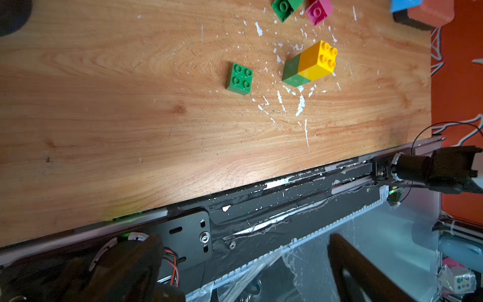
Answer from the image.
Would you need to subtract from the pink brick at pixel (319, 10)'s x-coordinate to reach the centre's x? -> Yes
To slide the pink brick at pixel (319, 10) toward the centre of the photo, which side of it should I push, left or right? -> Right
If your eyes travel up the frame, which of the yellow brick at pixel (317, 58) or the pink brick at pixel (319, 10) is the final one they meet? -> The pink brick
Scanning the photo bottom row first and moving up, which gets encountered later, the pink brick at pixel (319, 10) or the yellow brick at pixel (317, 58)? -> The pink brick
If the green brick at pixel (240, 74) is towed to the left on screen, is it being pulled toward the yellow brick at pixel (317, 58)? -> No
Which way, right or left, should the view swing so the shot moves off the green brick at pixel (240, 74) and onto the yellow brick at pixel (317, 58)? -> Right
